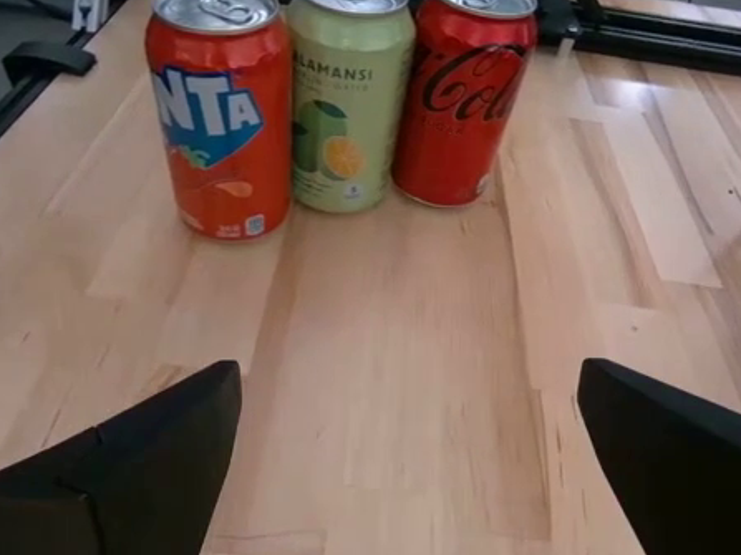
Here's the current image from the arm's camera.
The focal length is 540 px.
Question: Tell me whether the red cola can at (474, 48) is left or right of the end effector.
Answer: Right.

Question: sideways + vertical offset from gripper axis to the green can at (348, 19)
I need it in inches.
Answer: Left 0.7in, up 3.4in.

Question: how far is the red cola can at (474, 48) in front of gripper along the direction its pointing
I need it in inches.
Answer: 7.7in.

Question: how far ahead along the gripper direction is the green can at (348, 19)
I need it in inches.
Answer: 7.1in.

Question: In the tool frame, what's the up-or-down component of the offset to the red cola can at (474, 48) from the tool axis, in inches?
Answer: Up 2.9in.

